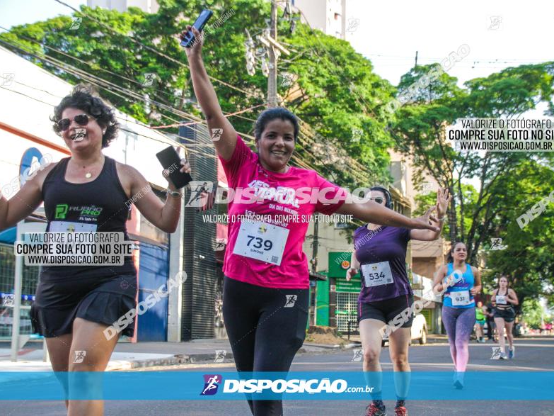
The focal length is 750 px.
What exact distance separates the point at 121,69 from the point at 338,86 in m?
8.47

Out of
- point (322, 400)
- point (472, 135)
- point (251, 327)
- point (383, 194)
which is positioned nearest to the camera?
point (251, 327)

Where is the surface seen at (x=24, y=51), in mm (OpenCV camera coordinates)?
(-5920, -3665, 17655)

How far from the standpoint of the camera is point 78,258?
3.89 m

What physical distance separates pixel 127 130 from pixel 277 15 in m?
11.1

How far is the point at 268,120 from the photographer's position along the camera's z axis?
13.9 feet

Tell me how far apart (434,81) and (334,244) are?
12.5m

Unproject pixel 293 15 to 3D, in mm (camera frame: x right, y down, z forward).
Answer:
(570, -6712, 26245)

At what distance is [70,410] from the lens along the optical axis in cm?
363

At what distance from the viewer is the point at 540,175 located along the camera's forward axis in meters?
33.6

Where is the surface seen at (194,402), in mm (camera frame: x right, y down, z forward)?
(-856, 2022, 7832)

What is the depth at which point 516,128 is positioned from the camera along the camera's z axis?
31047 millimetres

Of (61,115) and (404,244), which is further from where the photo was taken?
(404,244)

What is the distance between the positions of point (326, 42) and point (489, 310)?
61.5 ft

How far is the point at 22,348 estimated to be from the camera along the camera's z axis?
17232mm

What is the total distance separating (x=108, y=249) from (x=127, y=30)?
92.6ft

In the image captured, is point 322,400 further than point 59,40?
No

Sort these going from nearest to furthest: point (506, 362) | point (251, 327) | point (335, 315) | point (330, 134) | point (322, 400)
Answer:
1. point (251, 327)
2. point (322, 400)
3. point (506, 362)
4. point (330, 134)
5. point (335, 315)

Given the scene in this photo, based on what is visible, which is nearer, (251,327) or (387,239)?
(251,327)

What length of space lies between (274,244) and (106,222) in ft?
2.97

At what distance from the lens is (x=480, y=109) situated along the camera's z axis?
31954 mm

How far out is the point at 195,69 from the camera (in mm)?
3865

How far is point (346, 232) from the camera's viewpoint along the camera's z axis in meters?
35.2
